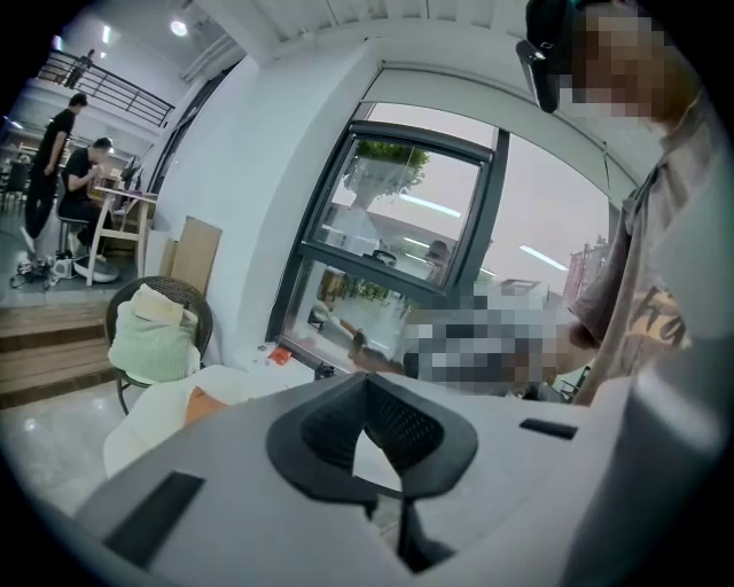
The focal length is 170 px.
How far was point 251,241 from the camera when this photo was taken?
0.715 meters

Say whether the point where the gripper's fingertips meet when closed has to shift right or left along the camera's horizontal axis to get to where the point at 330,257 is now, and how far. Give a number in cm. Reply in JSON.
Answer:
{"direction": "left", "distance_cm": 20.0}

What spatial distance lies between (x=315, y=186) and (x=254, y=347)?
1.035 metres

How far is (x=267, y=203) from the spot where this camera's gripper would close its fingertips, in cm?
86.7

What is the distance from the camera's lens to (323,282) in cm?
112.8

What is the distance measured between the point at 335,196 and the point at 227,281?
78.1 cm

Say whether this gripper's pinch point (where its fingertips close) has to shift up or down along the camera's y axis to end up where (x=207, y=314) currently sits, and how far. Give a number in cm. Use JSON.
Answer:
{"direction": "down", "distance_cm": 7.3}

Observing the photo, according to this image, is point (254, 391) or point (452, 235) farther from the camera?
point (452, 235)

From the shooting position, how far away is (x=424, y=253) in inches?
33.32

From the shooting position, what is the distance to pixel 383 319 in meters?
1.041

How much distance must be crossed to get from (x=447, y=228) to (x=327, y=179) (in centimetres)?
74.4

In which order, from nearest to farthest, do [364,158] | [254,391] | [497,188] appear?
1. [254,391]
2. [497,188]
3. [364,158]

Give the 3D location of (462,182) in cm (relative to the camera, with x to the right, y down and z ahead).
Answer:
(52.4, -58.2, 77.1)

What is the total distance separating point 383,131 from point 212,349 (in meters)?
1.690

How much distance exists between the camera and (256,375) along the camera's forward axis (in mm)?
607

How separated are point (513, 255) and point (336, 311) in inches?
42.87

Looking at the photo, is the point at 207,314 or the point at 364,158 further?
the point at 364,158

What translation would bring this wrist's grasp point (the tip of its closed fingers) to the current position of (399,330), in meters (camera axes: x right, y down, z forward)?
(0.199, 0.191, 0.912)

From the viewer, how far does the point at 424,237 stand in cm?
84.5

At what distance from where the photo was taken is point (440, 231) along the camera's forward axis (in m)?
0.822

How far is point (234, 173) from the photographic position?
76.8cm

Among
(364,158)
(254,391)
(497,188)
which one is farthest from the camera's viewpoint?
(364,158)

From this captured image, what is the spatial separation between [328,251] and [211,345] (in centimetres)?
94.8

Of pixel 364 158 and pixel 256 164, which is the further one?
pixel 364 158

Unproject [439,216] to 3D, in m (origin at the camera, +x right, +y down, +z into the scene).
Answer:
(0.387, -0.389, 0.820)

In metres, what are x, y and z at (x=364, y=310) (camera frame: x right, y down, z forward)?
(-0.009, 0.122, 1.070)

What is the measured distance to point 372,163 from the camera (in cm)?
89.8
